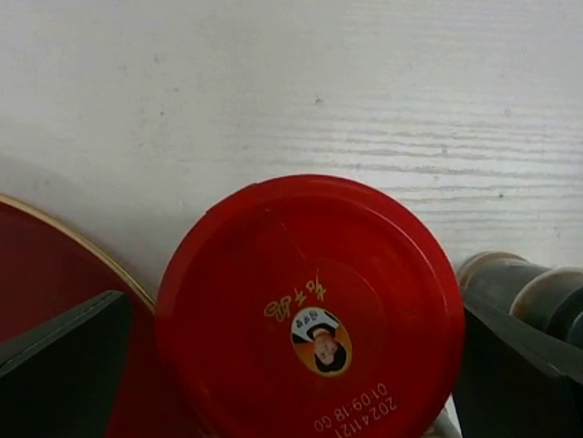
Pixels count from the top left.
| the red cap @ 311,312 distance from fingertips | 3.7 cm |
